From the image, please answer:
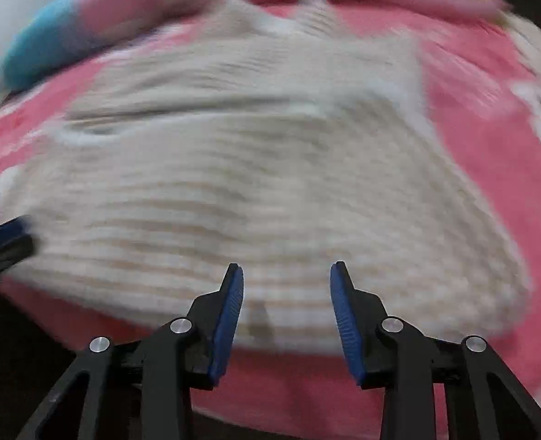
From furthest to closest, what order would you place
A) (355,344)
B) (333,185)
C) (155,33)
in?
1. (155,33)
2. (333,185)
3. (355,344)

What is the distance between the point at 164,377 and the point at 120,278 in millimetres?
108

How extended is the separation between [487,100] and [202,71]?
34.1 centimetres

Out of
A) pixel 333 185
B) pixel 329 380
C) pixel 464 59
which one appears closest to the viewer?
pixel 329 380

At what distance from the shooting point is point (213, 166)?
186 mm

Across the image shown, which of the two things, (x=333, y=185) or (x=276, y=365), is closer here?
(x=276, y=365)

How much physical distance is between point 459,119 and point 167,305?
0.948 ft

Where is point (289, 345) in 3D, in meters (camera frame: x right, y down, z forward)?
(0.008, 0.059, 0.124)

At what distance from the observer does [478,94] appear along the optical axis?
0.247 meters

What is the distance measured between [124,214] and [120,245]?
2.4cm

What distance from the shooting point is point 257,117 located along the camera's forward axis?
0.705 feet

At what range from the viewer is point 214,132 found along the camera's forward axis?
208 mm

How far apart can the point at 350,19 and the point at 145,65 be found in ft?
1.383

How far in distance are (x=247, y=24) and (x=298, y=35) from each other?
4.37 inches

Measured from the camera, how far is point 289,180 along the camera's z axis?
0.574 ft

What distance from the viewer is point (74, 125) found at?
254mm

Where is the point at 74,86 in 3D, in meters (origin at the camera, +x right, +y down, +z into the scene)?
(-0.429, -0.279, 0.450)

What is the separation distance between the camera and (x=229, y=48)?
324mm

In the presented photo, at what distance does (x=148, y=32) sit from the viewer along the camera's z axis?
60.3 centimetres

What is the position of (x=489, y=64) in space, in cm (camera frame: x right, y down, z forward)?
(38.1, -26.9, 32.4)

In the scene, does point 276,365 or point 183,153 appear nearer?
point 276,365

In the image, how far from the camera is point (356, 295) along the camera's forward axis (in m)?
0.085

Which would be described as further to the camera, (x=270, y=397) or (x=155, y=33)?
(x=155, y=33)
